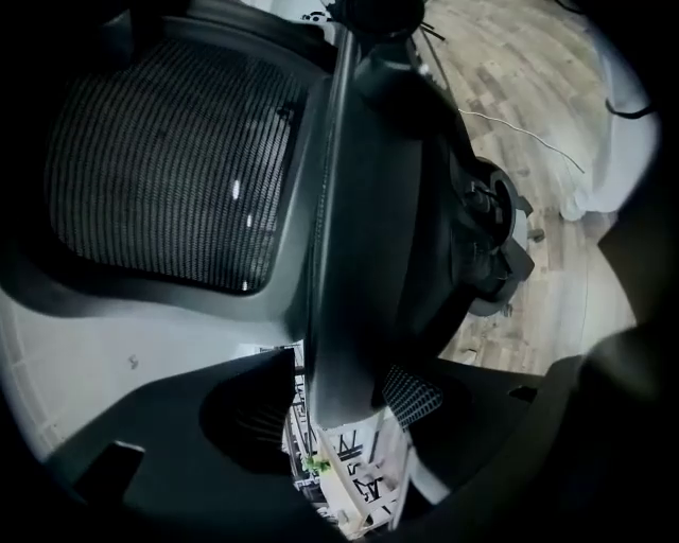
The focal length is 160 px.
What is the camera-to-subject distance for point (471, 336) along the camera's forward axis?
0.743 meters

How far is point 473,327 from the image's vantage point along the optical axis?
739 millimetres
